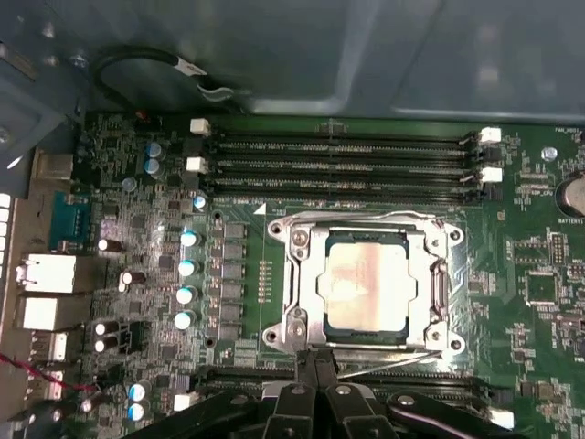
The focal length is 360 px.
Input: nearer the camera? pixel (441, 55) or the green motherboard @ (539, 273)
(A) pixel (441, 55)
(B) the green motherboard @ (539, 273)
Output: A
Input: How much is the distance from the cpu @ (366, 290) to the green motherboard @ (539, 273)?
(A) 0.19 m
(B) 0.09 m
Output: B
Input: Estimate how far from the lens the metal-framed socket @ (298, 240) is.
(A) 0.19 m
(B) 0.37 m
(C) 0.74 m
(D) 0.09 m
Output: A
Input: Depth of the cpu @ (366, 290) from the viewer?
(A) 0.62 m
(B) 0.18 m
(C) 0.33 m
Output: B
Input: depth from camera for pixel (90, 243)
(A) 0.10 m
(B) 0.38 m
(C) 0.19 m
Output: C
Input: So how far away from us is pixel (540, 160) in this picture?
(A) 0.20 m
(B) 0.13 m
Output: A
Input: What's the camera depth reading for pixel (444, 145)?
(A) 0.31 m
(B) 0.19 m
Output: B
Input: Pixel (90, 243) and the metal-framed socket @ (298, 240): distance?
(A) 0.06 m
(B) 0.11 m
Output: B
